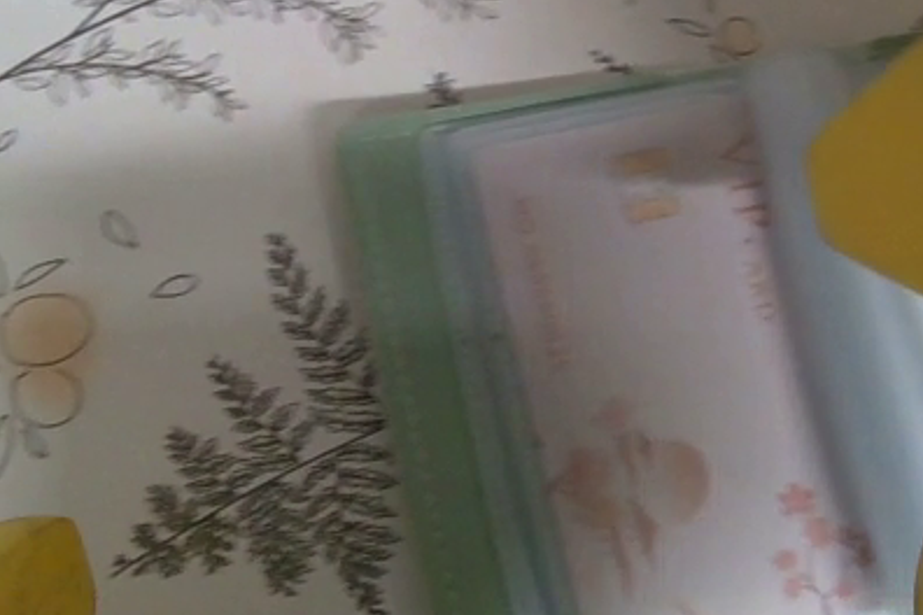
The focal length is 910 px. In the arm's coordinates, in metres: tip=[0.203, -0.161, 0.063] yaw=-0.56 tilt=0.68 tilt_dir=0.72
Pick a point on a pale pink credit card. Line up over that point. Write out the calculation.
Pale pink credit card: at (716, 557)
Where the gripper would land: (469, 503)
Gap right in the picture ≈ 0.039 m
Gap up in the picture ≈ -0.009 m
Picture right, in the arm's axes = (cos(yaw), sin(yaw)) = (cos(-0.56), sin(-0.56)) = (0.847, -0.531)
Picture up, in the arm's axes = (-sin(yaw), cos(yaw)) = (0.531, 0.847)
Move = gap right × picture right + gap up × picture up = 0.039 × (0.847, -0.531) + (-0.009) × (0.531, 0.847) = (0.028, -0.028) m
Target = tip + move = (0.203, -0.161) + (0.028, -0.028) = (0.231, -0.189) m
Distance to move = √(0.028² + (-0.028)²) = 0.040 m
Already lined up (within 0.02 m)? 0.040 ≥ 0.02, so no
